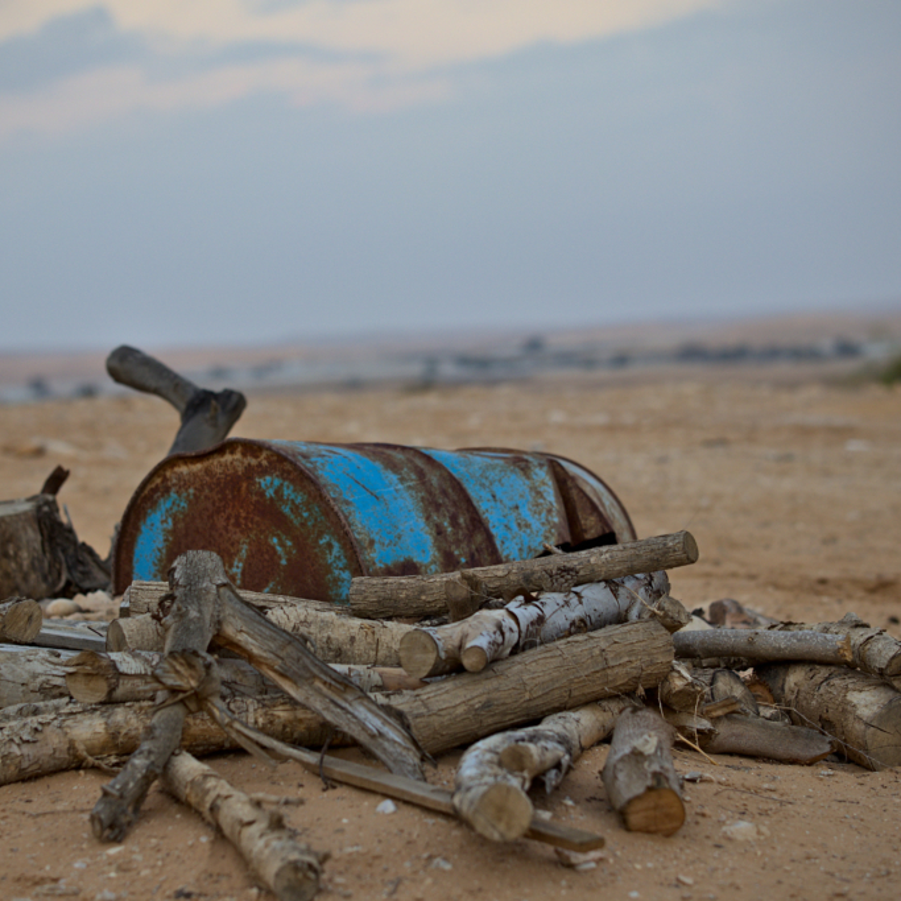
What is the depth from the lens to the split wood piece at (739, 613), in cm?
526.6
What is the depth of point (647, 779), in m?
2.92
